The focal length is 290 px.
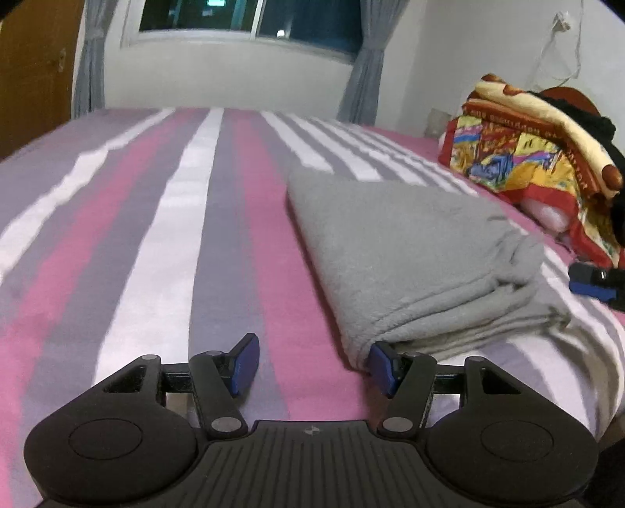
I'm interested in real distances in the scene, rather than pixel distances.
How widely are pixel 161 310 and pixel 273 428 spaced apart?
0.526ft

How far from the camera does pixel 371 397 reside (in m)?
0.158

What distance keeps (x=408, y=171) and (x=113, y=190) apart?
0.603 m

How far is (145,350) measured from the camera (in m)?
0.158

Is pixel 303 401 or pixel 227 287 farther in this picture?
pixel 227 287

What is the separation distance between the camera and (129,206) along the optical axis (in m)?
0.298

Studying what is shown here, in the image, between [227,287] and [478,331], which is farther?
[227,287]

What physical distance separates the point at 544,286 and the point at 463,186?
418 mm

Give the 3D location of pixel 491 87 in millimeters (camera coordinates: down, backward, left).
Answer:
(-617, -687, -597)

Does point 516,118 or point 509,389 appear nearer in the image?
point 509,389

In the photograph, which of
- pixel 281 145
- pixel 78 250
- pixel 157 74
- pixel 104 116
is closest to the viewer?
pixel 78 250

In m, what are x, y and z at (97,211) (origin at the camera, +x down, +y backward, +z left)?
(-0.073, -0.274, 0.263)

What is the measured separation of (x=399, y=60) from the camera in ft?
5.509

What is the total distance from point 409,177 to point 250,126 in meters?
0.493

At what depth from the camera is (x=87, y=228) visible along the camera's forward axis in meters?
0.240

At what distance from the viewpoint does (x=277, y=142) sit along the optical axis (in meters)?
0.638

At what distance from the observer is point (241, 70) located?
4.870 feet

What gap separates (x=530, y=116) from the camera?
580 mm

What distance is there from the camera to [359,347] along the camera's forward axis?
0.491 feet

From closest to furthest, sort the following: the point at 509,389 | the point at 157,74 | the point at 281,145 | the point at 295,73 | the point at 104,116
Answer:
1. the point at 509,389
2. the point at 281,145
3. the point at 104,116
4. the point at 157,74
5. the point at 295,73

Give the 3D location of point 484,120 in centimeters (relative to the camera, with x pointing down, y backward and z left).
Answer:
(-50.9, -75.9, -57.9)

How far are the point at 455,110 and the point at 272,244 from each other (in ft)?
5.915

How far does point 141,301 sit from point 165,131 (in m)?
0.671
